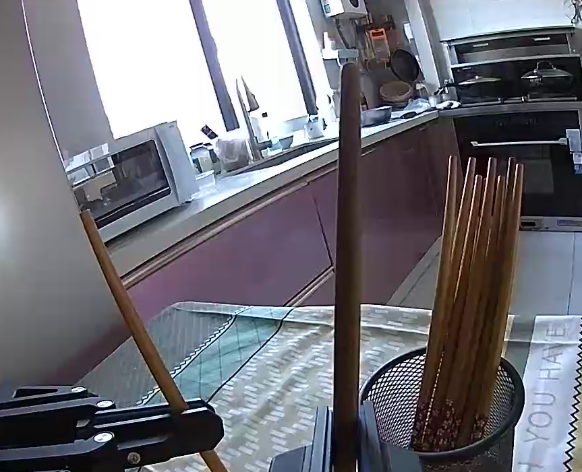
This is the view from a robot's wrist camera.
Looking through the camera, pixel (373, 17) is about 2.7 meters away.
As the crow flies, pixel (417, 10) to pixel (257, 48) is 1.2 meters.
The straight-line distance between pixel (426, 12) and pixel (329, 236) is 2.1 meters.
Along the optical axis, pixel (329, 236) is offset behind pixel (506, 178) by 1.2 meters.
The distance between the lens and pixel (204, 371) is 0.5 meters.
